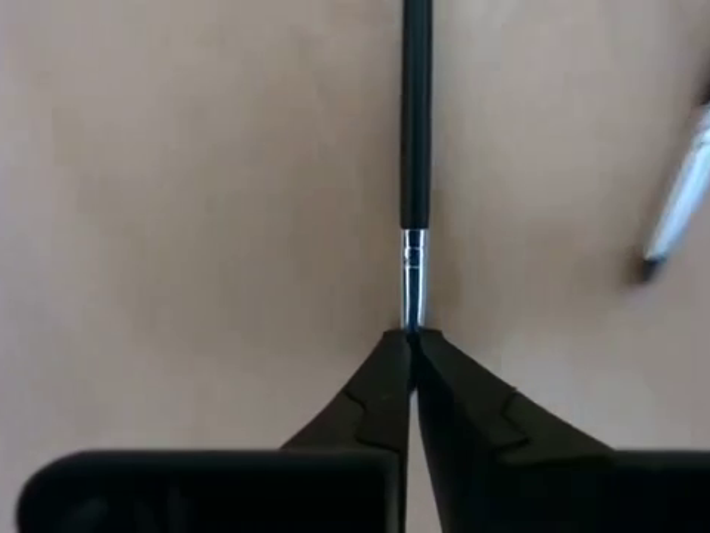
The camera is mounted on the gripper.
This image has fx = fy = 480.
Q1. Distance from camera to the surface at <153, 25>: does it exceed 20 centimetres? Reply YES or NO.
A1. NO.

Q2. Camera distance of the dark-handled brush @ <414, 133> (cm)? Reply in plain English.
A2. Seen from the camera, the dark-handled brush @ <414, 133> lies at a depth of 9.8 centimetres.

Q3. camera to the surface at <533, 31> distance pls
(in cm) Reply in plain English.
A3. The camera is separated from the surface at <533, 31> by 9.3 centimetres.

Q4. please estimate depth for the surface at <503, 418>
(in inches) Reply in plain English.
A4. The range from the camera to the surface at <503, 418> is 2.6 inches.

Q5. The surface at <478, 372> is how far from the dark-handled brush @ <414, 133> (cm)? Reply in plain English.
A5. Taking depth into account, the dark-handled brush @ <414, 133> and the surface at <478, 372> are 4.9 centimetres apart.

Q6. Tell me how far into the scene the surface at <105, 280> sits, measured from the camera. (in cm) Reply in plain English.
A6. From the lens, the surface at <105, 280> is about 11.7 centimetres away.

